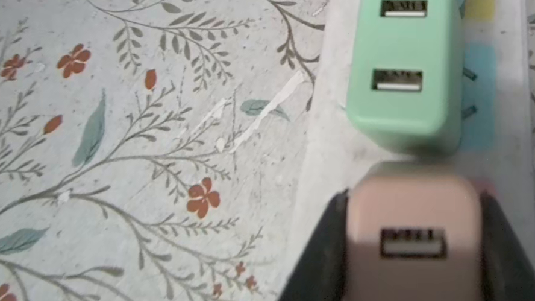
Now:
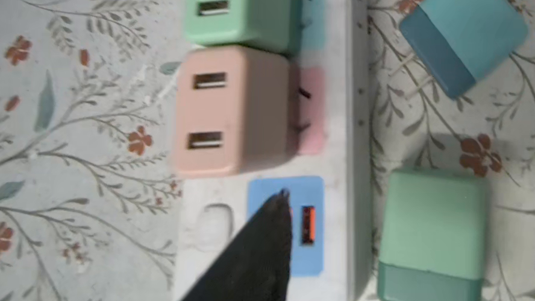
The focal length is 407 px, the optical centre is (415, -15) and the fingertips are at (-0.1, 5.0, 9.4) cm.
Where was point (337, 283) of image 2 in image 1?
out of view
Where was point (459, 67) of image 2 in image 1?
out of view
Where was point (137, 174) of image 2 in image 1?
[193, 245]
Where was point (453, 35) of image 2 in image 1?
out of view
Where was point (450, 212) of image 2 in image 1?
out of view
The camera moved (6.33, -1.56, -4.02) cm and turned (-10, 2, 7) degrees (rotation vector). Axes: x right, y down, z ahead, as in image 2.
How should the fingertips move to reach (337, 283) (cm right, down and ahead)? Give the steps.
Same point in image 1: out of view, so can't triangulate
Depth by eye ≈ 15.7 cm
Right of the camera ≈ -3.0 cm
Down from the camera ≈ 10.8 cm
Offset = (right, down, depth) - fingertips = (-3.0, 10.8, 15.7) - (-0.1, 5.0, 9.4) = (-2.9, 5.8, 6.3) cm
Between the fingers? no
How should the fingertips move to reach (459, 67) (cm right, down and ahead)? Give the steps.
Same point in image 1: out of view, so can't triangulate
Depth by eye ≈ 17.3 cm
Right of the camera ≈ 1.9 cm
Down from the camera ≈ 3.3 cm
Offset = (right, down, depth) - fingertips = (1.9, 3.3, 17.3) - (-0.1, 5.0, 9.4) = (2.0, -1.7, 7.9) cm
Between the fingers? no
